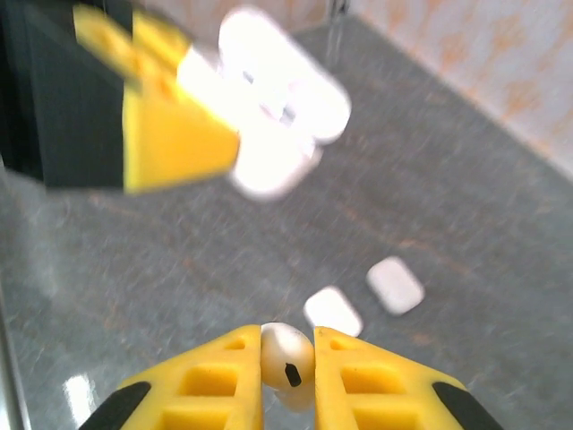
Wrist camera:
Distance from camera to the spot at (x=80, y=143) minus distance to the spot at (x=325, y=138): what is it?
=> My estimate is -3 cm.
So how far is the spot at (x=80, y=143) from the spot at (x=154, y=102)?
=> I get 3 cm.
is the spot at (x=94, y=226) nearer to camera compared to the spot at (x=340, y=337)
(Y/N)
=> N
